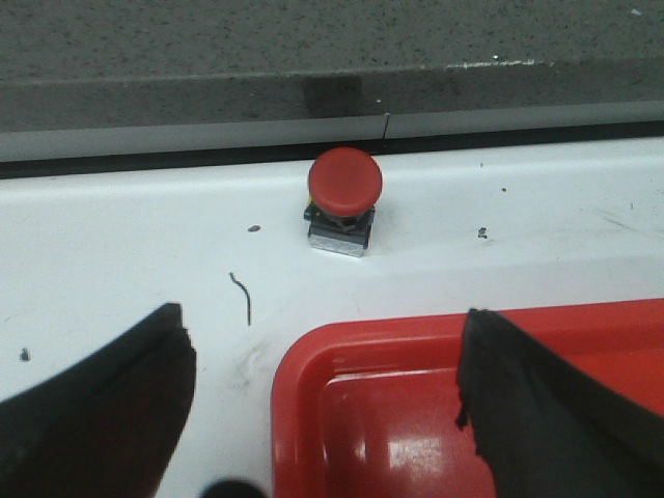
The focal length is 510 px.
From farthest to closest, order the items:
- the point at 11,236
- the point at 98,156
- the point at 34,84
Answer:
the point at 98,156, the point at 11,236, the point at 34,84

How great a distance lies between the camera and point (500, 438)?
0.297 ft

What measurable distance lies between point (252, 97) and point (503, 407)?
0.221 meters

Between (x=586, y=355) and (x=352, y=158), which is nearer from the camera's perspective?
(x=352, y=158)

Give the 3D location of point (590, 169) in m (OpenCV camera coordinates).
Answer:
(0.176, -0.038, 0.350)

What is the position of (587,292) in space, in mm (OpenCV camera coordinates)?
(154, 40, 310)

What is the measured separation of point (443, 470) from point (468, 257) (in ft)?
0.402

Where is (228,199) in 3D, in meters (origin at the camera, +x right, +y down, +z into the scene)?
(-0.069, -0.017, 0.336)

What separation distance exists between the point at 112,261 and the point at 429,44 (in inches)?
8.91

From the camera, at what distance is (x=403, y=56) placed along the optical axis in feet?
0.871

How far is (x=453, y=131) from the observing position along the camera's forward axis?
0.348m

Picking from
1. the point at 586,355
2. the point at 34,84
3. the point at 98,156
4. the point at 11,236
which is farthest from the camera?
the point at 98,156

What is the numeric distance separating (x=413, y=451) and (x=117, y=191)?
0.243 metres

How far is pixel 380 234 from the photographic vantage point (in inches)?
12.83

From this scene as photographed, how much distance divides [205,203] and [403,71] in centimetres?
15.4

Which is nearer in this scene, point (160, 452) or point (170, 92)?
point (160, 452)

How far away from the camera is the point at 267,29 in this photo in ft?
0.887

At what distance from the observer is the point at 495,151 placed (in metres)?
0.355

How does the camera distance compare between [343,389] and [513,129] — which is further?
[513,129]

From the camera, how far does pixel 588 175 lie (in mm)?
348

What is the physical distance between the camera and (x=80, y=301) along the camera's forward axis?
307mm

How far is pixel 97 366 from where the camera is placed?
8.2 centimetres
